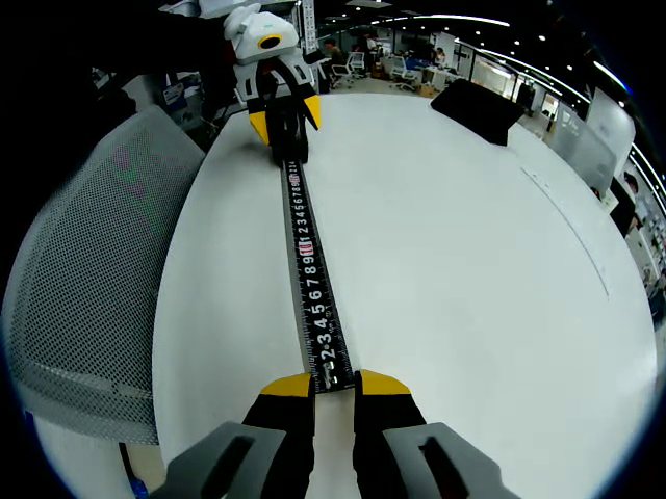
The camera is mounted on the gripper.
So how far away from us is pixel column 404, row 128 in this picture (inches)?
12.3 in.
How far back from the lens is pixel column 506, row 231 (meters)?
0.192 m.
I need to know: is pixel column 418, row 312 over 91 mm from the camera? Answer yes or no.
Yes.
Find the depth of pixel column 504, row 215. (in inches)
8.1 in.
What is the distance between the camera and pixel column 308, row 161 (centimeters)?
25.0 cm.
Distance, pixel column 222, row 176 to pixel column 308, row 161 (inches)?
4.5 in.
